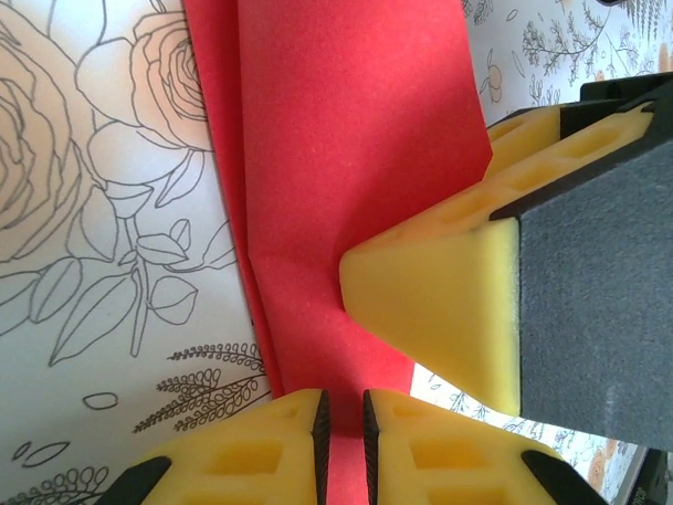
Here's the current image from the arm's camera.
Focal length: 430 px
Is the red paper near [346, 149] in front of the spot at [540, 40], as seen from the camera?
Yes
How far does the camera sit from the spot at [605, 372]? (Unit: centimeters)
6.9
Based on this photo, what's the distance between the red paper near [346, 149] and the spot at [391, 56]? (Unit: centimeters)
1.9
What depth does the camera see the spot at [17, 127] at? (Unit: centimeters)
6.3
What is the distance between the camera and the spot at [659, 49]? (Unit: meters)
0.343
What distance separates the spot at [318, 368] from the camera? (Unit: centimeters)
9.6
